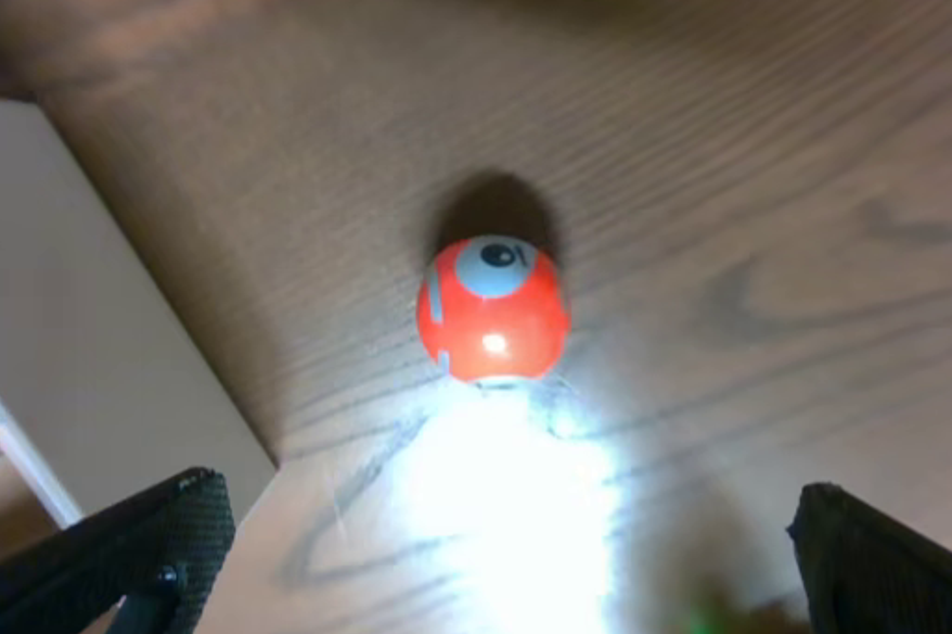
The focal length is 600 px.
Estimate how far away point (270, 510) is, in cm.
28.6
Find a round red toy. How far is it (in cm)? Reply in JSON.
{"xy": [494, 317], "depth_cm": 20.8}
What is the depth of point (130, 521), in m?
0.08
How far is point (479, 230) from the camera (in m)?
0.26
